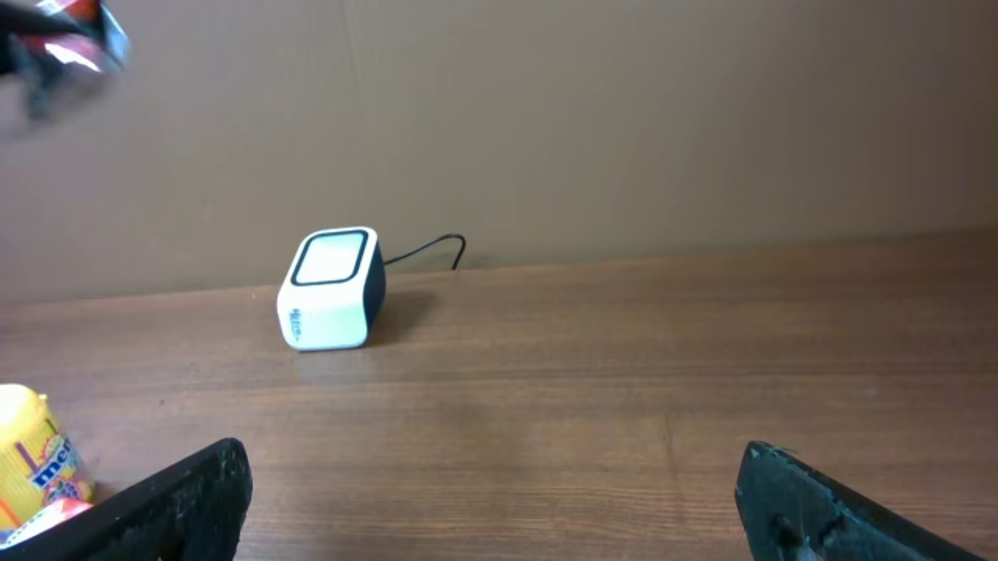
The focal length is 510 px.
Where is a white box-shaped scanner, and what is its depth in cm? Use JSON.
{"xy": [331, 296], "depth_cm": 48.8}
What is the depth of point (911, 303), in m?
0.456
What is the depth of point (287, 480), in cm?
35.3
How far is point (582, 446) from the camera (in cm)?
34.9
